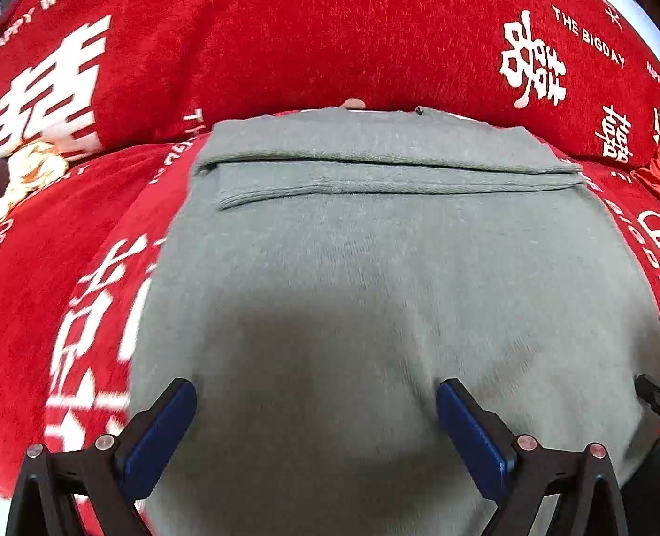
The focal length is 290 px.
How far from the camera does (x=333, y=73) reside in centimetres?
35.3

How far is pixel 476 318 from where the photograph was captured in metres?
0.129

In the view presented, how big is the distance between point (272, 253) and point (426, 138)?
7.49 inches

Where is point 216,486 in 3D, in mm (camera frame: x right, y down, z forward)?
(-44, 84, 82)

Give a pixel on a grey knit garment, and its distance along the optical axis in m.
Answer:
(383, 282), 0.142 m

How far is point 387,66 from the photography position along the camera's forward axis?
346 mm

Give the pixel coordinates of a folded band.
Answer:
(383, 174)

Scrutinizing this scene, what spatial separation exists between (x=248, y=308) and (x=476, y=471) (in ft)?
0.384

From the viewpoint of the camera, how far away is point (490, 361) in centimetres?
11.6

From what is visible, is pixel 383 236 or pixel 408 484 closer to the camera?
pixel 408 484

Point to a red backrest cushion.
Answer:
(312,47)

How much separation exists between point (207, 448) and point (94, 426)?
3.12 inches

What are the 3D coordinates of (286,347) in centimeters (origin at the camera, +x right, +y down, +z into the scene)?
(-1.9, 3.4, 12.0)

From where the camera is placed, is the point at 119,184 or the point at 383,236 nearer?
the point at 383,236

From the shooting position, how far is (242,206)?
0.183 m

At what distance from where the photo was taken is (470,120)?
1.200 feet

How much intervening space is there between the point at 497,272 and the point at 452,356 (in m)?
0.064

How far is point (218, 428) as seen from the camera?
97mm

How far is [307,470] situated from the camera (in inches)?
3.49

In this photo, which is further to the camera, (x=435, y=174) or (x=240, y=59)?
(x=240, y=59)

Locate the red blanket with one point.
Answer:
[54, 268]
